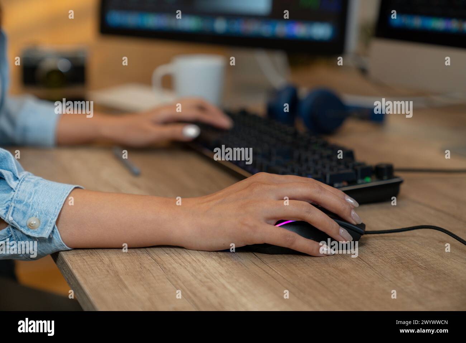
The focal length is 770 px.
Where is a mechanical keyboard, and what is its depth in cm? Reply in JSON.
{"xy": [294, 156], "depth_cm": 93.6}
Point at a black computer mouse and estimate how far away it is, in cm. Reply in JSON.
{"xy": [308, 234], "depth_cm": 78.5}
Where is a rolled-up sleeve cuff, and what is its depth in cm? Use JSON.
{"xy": [37, 205], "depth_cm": 79.8}
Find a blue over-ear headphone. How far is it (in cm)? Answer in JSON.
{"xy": [315, 109], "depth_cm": 115.2}
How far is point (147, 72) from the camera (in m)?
1.621
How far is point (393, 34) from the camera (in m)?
1.146
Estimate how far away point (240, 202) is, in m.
0.795
